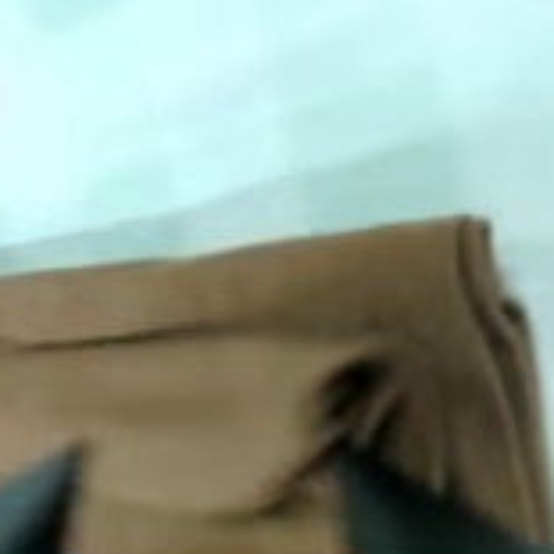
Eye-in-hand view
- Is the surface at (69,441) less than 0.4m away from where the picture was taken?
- yes
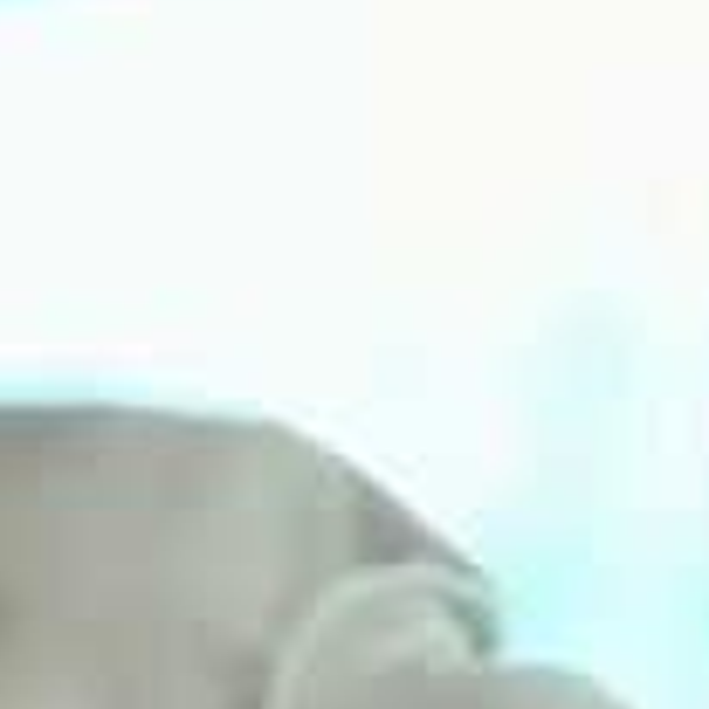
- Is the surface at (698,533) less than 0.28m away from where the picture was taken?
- no
